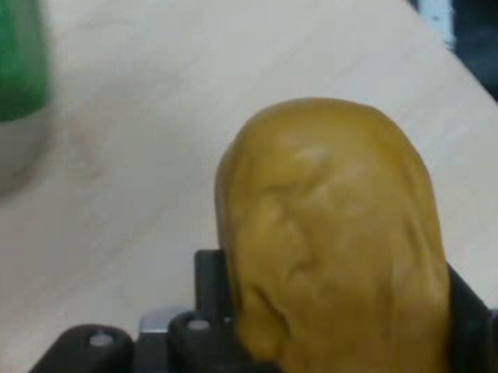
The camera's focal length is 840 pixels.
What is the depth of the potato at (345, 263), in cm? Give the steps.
Real size ~ 4.0 cm
Edge pixels: (230, 278), (444, 251)
Apparent size = sqrt((444 - 230)**2 + (278 - 251)**2) = 216 px
Distance = focal length * real size / apparent size = 840 * 4.0 / 216 = 15.6 cm
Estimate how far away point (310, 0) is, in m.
0.292
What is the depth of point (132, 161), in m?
0.288
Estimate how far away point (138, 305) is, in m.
0.285
